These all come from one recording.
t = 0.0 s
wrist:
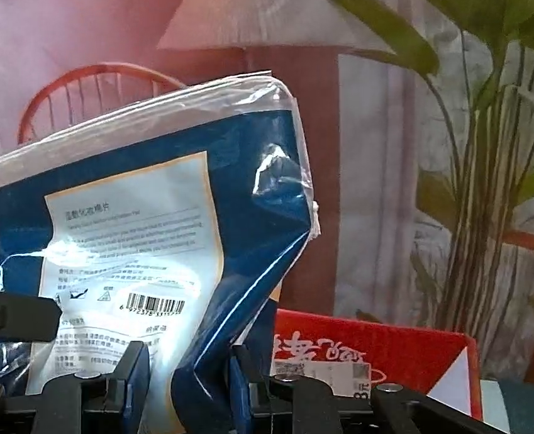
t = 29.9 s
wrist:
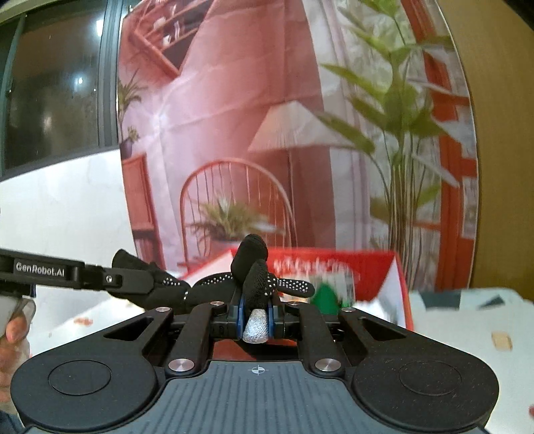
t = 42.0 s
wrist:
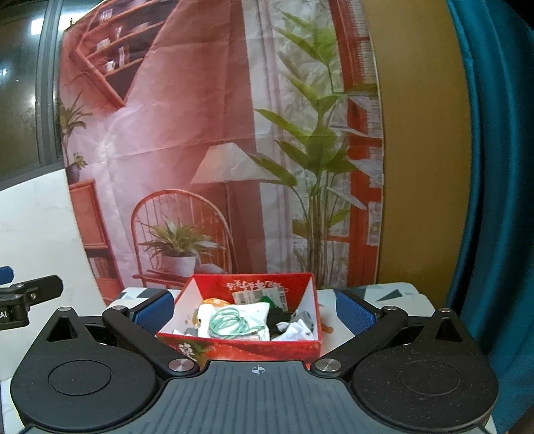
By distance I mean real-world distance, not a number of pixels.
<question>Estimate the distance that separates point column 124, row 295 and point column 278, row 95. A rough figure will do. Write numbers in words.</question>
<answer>eight hundred twenty-seven millimetres</answer>
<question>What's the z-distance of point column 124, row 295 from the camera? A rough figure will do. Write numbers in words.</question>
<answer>seven hundred eighty-two millimetres</answer>
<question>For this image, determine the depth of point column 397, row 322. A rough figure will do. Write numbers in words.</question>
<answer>seventy-four millimetres</answer>
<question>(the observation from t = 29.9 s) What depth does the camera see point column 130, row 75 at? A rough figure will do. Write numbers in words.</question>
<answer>eight hundred five millimetres</answer>
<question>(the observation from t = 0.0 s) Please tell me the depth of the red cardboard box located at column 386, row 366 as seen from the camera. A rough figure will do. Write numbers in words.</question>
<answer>three hundred twenty-seven millimetres</answer>
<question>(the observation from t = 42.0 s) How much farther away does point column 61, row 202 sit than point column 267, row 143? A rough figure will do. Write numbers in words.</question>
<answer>two hundred eighty-six millimetres</answer>
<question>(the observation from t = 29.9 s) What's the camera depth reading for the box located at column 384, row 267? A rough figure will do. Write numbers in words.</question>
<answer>three hundred fifty millimetres</answer>
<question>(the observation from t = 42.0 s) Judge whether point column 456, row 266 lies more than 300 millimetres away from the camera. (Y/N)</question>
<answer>Y</answer>
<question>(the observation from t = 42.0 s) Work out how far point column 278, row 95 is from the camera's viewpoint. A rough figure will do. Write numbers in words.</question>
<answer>six hundred forty-nine millimetres</answer>
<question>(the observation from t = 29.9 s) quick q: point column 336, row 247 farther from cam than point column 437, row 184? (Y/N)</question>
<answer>Y</answer>
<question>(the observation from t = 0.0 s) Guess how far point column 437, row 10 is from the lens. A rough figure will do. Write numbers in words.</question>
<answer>four hundred forty-nine millimetres</answer>
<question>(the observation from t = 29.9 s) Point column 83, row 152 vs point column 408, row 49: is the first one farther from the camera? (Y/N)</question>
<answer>Y</answer>
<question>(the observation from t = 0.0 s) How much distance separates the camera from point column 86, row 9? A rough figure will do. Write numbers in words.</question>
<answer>five hundred sixty-seven millimetres</answer>
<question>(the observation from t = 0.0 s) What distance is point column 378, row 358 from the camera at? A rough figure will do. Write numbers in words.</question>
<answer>three hundred twenty-eight millimetres</answer>
